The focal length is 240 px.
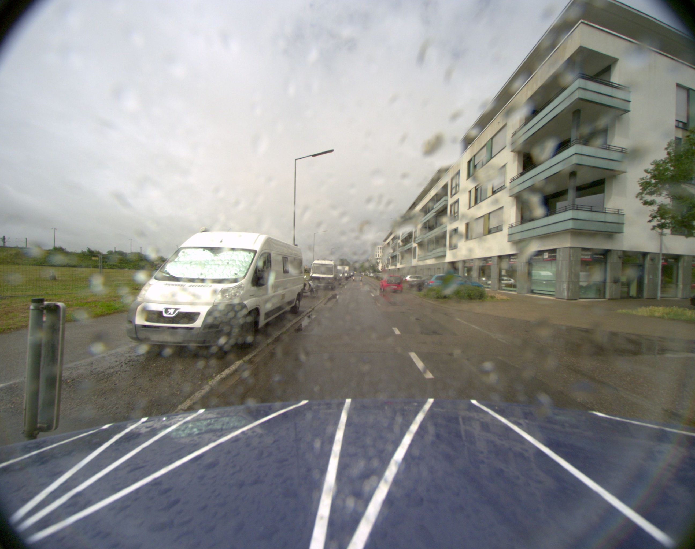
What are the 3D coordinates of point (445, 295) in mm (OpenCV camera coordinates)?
(5815, 1065, 14648)

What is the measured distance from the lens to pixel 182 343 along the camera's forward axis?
3.81 meters

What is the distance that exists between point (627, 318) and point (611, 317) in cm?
48

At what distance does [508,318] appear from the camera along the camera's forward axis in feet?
32.3

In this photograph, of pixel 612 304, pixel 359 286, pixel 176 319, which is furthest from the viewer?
pixel 359 286

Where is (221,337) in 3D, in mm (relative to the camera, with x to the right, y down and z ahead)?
(-2080, 981, 3986)

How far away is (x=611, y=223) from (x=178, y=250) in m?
20.8

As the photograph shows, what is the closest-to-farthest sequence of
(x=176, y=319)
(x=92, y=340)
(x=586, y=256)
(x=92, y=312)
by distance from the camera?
(x=176, y=319) → (x=92, y=340) → (x=92, y=312) → (x=586, y=256)

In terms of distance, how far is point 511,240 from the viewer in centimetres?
1864

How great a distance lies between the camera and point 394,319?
336 inches

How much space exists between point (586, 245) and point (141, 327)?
20.3 m

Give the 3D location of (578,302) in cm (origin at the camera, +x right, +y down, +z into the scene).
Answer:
(1353, 146, 1436)

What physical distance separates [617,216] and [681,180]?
7504 mm

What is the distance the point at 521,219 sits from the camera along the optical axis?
62.4 feet

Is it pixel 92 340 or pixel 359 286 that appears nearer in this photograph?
pixel 92 340

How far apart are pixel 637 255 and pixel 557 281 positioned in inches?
236

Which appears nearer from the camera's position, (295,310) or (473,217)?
(295,310)

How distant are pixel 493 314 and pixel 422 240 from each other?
123 ft

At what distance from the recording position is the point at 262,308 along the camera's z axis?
17.6 ft

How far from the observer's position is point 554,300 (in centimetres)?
1525

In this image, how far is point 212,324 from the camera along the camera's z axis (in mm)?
3951

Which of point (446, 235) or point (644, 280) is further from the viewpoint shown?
point (446, 235)

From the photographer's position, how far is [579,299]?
47.0ft
